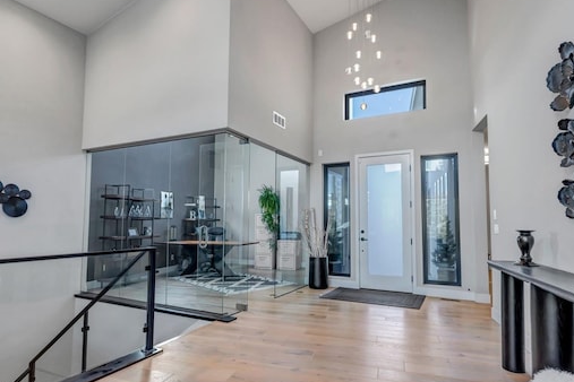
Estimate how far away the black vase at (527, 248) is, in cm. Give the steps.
Edge pixels: (525, 229), (525, 266)
True span ≈ 29.6 cm
Apparent span = 266 - 229 = 37 px
Focal length ≈ 320 px
Depth = focal length × true span / apparent span = 320 × 29.6 / 37 = 256.0 cm
